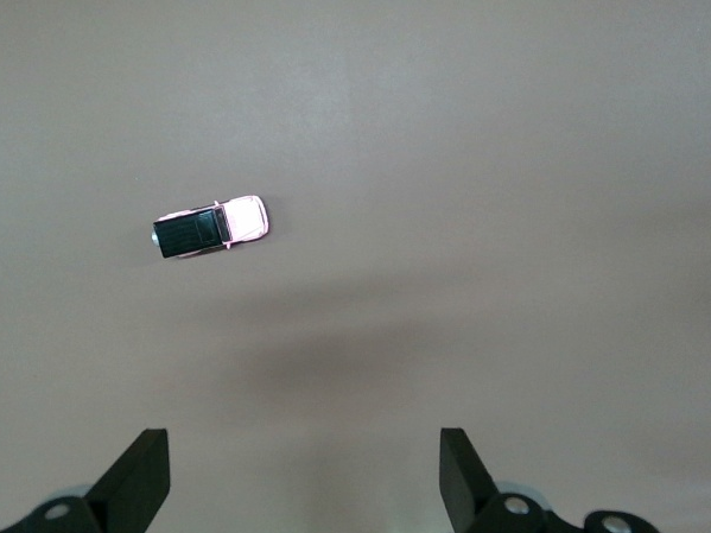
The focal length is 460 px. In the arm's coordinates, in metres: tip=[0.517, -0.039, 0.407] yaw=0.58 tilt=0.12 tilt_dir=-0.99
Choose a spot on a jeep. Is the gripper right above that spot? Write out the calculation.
Jeep: pixel (210, 228)
Spot straight below the gripper: (326, 242)
Offset right in the image ≈ -0.131 m
Offset up in the image ≈ 0.026 m
Image right, in the arm's axes = (cos(yaw), sin(yaw)) = (cos(0.58), sin(0.58)) = (0.836, 0.548)
Image up, in the arm's axes = (-sin(yaw), cos(yaw)) = (-0.548, 0.836)
Move = offset right × image right + offset up × image up = -0.131 × (0.836, 0.548) + 0.026 × (-0.548, 0.836) = (-0.124, -0.050) m
Target = tip + move = (0.517, -0.039) + (-0.124, -0.050) = (0.393, -0.089) m
Length of the move = √((-0.124)² + (-0.050)²) = 0.134 m
Lined up (within 0.02 m)? 0.134 ≥ 0.02, so no
